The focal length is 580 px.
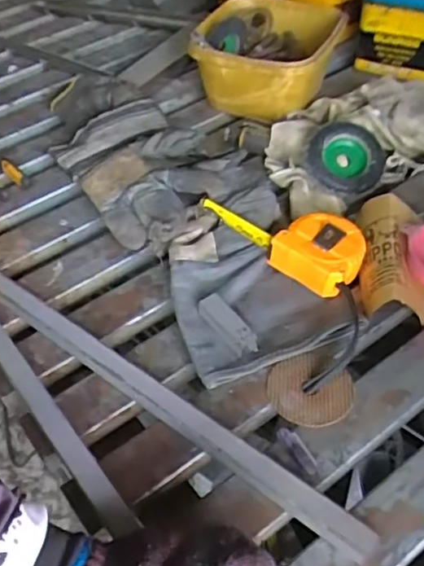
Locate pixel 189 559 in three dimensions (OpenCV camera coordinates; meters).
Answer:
(-0.014, 0.164, 0.338)

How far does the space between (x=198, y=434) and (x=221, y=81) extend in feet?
1.501

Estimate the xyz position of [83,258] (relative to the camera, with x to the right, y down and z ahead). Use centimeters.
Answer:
(-13.7, -2.6, 61.7)

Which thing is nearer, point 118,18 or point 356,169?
point 356,169

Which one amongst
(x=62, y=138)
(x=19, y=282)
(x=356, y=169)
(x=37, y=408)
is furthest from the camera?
(x=62, y=138)

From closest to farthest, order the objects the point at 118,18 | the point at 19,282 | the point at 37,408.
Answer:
the point at 37,408 → the point at 19,282 → the point at 118,18

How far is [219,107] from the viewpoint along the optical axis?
2.519 feet

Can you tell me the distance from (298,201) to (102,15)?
0.542 meters

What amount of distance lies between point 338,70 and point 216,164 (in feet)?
1.161

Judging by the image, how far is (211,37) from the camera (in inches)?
29.93

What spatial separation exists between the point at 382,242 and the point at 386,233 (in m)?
0.011

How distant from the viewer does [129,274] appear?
61.0 cm

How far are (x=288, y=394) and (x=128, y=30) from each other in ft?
2.338

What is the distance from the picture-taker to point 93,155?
0.708 meters

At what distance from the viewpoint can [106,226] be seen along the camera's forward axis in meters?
0.648

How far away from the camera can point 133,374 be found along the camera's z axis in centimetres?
48.7

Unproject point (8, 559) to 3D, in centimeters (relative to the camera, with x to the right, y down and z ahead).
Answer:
(-11.6, 15.8, 32.2)

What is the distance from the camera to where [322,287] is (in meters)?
0.550

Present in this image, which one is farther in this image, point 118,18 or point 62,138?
point 118,18

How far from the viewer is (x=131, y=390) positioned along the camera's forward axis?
0.483 m

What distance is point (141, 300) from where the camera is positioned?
57.2 cm

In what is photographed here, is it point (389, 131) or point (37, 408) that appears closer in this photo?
point (37, 408)

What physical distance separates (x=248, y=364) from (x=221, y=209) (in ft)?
0.564
